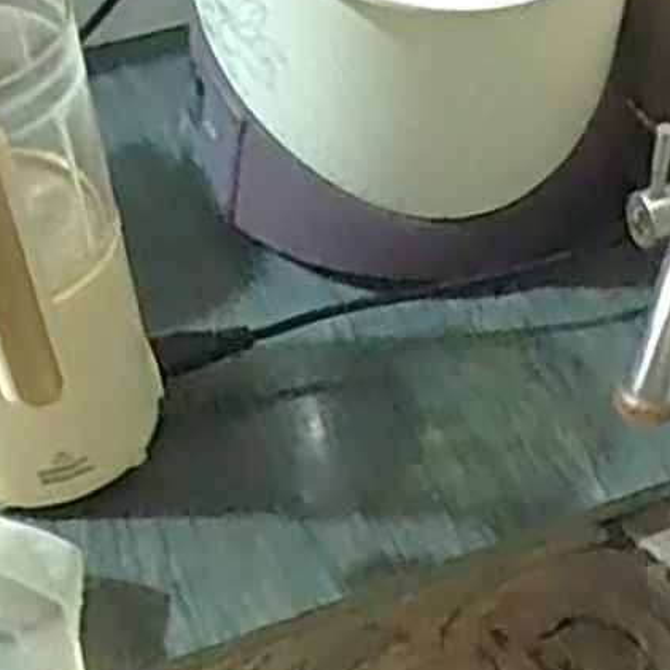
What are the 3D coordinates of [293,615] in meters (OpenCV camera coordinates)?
(-0.018, 0.130, 0.597)

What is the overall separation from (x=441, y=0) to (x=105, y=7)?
1.273 ft

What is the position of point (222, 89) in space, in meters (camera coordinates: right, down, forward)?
(-0.059, -0.131, 0.691)

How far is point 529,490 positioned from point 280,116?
9.00 inches

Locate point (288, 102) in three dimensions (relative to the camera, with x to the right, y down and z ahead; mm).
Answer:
(-22, -118, 650)

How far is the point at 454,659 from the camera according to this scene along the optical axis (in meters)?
0.67

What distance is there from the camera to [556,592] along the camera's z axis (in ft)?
2.21

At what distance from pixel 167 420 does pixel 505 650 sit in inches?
8.40

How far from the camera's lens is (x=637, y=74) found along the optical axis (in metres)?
0.73

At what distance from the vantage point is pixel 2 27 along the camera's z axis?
545 millimetres

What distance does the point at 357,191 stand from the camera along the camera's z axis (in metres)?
0.70

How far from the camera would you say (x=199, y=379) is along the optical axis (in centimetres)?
65.8

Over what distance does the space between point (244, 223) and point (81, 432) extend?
19.2 centimetres

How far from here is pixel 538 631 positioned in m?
0.67

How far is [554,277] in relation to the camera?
0.69 metres

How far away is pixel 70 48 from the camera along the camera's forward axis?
483 millimetres

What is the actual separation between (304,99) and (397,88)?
47 millimetres
